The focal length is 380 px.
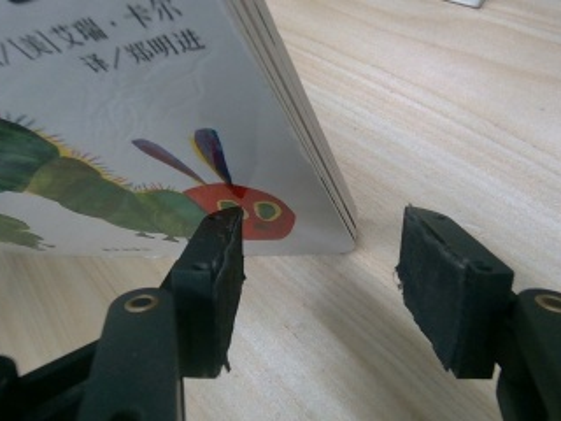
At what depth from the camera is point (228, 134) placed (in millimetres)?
68

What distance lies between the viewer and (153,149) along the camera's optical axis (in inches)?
3.00

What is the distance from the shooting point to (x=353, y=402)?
12.3 centimetres

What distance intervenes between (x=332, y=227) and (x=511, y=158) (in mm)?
79

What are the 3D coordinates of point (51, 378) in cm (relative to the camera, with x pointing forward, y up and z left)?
(5.9, -2.6, 3.5)

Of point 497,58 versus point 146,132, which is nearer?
point 146,132

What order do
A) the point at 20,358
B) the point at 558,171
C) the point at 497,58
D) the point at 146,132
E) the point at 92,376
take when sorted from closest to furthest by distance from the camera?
1. the point at 92,376
2. the point at 146,132
3. the point at 558,171
4. the point at 497,58
5. the point at 20,358

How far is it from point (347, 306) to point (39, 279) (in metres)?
0.153

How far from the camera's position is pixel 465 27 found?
159mm

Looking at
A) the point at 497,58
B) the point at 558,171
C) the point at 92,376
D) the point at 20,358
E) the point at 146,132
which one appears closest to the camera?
the point at 92,376

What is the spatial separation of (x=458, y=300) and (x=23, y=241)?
0.185 m

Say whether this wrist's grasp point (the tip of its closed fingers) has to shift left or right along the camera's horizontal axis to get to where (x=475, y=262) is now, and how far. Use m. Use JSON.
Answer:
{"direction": "right", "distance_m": 0.024}

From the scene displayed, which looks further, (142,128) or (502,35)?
(502,35)

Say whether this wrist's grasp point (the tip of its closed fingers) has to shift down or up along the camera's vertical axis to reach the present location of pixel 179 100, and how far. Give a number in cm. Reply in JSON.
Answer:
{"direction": "up", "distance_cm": 2.4}

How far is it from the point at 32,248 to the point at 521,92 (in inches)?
8.79

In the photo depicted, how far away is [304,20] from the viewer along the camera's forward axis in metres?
0.192

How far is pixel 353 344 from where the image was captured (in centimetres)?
12.9

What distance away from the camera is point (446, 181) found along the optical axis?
0.138 meters

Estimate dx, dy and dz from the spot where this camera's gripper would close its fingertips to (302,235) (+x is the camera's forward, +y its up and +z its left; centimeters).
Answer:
(0.1, -0.1, 0.5)

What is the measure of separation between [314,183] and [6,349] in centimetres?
18.3

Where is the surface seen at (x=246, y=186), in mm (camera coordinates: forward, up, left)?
(85, 5, 8)

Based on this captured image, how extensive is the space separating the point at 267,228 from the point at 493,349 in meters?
0.063

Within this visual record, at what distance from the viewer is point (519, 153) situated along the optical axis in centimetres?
13.3

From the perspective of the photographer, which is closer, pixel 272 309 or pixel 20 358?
pixel 272 309

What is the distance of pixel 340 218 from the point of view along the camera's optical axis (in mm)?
98

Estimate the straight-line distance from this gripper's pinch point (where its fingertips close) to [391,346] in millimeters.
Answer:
48

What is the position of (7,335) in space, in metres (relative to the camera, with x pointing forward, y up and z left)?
(0.183, -0.060, 0.129)
